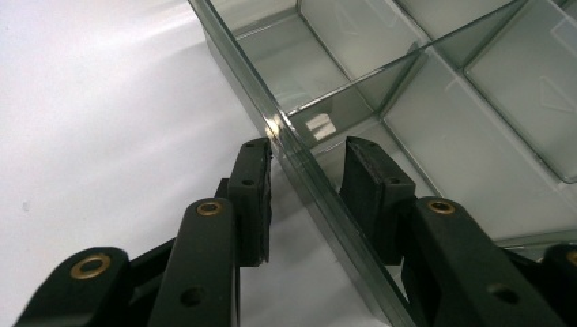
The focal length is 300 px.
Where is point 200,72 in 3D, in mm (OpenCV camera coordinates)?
(-38, -39, 128)

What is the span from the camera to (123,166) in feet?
0.366

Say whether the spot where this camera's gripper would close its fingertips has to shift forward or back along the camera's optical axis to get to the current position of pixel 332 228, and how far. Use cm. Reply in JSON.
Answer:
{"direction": "back", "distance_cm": 3.8}

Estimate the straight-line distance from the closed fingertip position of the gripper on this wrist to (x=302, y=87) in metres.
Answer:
0.038

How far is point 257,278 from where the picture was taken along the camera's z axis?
3.97 inches

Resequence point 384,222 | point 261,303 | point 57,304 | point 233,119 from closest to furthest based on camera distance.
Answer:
point 57,304 < point 384,222 < point 261,303 < point 233,119

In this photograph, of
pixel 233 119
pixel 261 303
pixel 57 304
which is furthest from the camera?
pixel 233 119

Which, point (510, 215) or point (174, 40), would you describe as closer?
point (510, 215)

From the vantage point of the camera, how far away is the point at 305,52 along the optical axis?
0.134m

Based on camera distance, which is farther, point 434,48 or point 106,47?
point 106,47

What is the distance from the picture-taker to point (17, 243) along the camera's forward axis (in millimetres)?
100

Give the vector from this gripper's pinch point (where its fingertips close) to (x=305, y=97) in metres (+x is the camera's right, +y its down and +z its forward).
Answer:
(-0.003, -0.030, 0.014)

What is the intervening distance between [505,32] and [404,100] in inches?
1.88

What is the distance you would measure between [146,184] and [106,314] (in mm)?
68

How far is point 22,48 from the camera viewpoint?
0.127 m

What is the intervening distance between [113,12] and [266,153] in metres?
0.112

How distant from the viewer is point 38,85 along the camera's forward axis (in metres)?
0.122

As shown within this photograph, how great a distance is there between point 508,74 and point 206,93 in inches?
4.82

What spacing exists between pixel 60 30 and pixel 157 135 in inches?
2.81

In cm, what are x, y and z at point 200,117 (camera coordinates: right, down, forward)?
(-3.6, -1.9, 12.1)

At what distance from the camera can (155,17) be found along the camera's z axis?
13.7 centimetres

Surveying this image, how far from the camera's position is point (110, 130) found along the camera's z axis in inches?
4.59

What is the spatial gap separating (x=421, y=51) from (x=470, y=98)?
1.9cm

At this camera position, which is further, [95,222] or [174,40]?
[174,40]

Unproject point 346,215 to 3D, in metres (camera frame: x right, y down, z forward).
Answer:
(0.013, 0.012, 0.066)

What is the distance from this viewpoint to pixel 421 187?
114mm

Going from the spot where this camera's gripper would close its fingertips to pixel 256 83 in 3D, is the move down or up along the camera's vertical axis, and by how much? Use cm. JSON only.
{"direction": "up", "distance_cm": 2.3}
